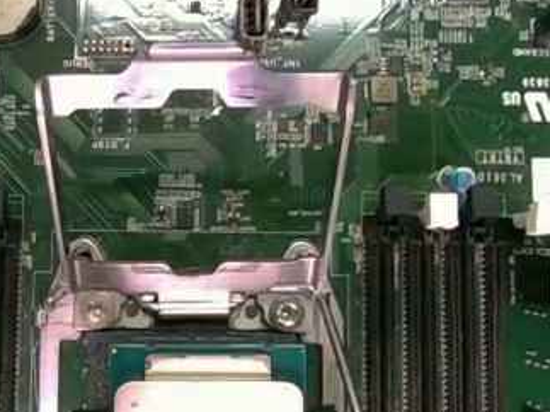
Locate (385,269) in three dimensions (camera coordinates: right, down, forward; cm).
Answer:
(2.7, 1.6, 17.7)

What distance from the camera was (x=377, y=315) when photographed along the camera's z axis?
0.18m

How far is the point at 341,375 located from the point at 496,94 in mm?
83

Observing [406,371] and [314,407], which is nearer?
[314,407]

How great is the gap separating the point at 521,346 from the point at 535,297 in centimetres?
1.3

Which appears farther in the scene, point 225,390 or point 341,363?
point 341,363

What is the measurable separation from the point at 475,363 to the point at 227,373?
64 mm

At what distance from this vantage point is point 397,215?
0.16 metres

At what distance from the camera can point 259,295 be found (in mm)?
169

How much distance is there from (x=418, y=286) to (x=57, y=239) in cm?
9.1

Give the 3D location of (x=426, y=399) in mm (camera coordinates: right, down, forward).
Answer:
(37, 47, 177)

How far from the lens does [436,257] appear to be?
6.98 inches

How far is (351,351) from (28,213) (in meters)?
0.09

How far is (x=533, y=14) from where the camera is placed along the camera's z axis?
0.616ft

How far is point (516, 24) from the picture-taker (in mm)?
187

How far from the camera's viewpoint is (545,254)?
0.542 ft

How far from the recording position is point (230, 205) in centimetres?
17.4

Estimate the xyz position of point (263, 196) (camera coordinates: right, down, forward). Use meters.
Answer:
(-0.003, -0.003, 0.176)

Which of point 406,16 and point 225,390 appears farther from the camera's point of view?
point 406,16

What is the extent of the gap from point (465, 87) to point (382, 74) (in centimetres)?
2.2

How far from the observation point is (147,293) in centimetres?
16.7
